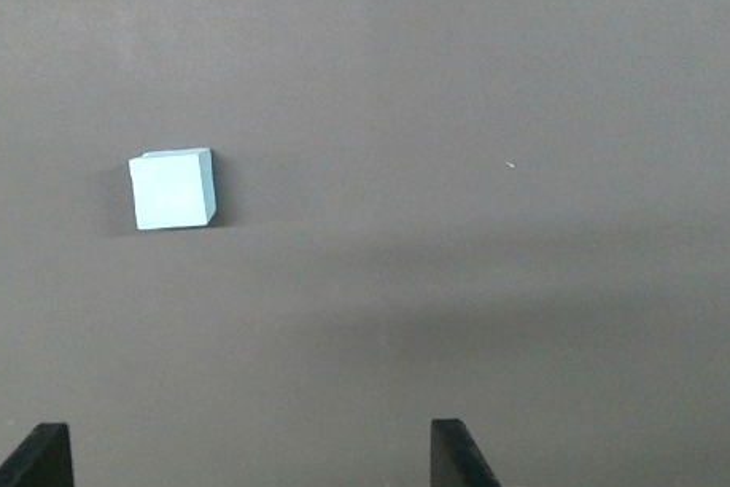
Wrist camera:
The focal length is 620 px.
Operator: What does the arm have to do, in the gripper's frame, to bring its fingertips to the block?
Robot: Left by 8.8cm; up by 7.1cm; forward by 34.4cm.
